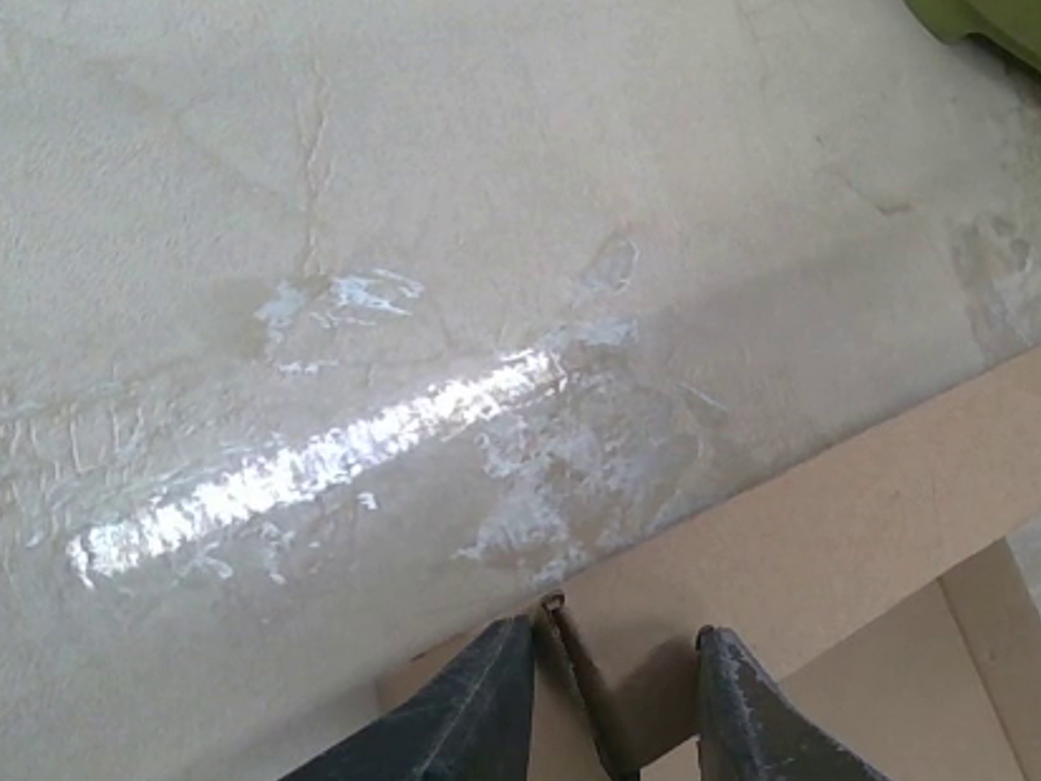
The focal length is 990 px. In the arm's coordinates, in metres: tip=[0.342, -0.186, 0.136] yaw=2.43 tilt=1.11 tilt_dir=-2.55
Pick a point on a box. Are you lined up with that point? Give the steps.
Box: at (865, 575)
Spot straight below the gripper: (607, 644)
Gap right in the image ≈ 0.048 m
Gap up in the image ≈ 0.012 m
Image right, in the arm's axes = (cos(yaw), sin(yaw)) = (cos(2.43), sin(2.43)) = (-0.757, 0.653)
Image up, in the arm's axes = (-sin(yaw), cos(yaw)) = (-0.653, -0.757)
Move = gap right × image right + gap up × image up = 0.048 × (-0.757, 0.653) + 0.012 × (-0.653, -0.757) = (-0.044, 0.022) m
New position = tip + move = (0.342, -0.186) + (-0.044, 0.022) = (0.298, -0.164) m
Length of the move = √((-0.044)² + 0.022²) = 0.049 m
Lined up (within 0.02 m)? 0.049 ≥ 0.02, so no
